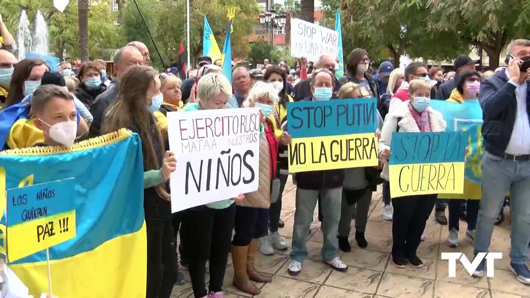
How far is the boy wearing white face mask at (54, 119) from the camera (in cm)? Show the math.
Edges: (54, 84), (54, 146)
True size ≈ 33.6 cm
Apparent size = 146 - 84 = 62 px
Focal length ≈ 460 px
Depth = focal length × true size / apparent size = 460 × 33.6 / 62 = 249.3 cm
